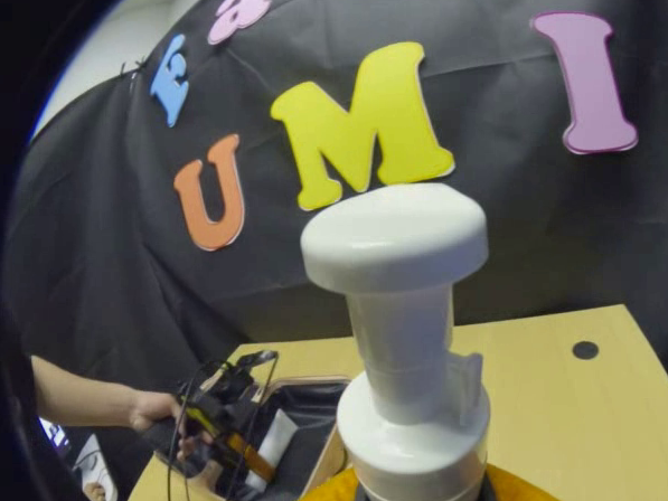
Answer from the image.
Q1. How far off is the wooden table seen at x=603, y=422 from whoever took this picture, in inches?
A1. 15.3

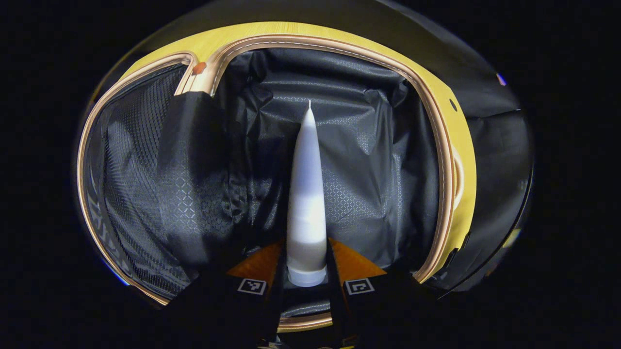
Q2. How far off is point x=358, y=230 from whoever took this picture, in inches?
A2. 6.6

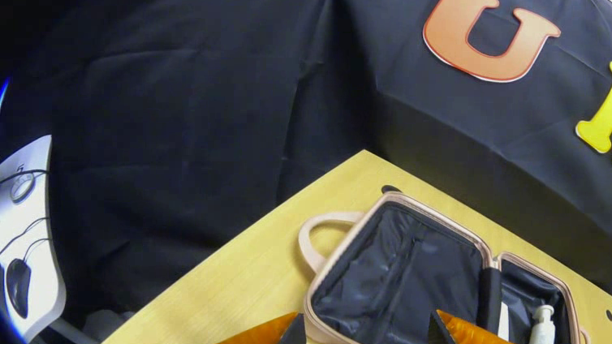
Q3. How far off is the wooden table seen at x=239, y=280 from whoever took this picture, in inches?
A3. 10.7

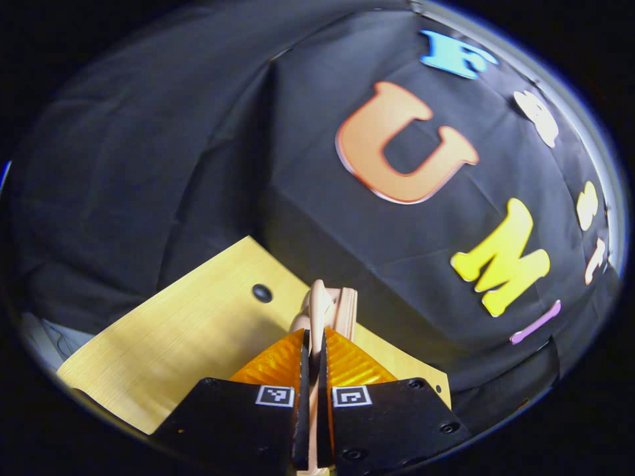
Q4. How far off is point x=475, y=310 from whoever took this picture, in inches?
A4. 17.8

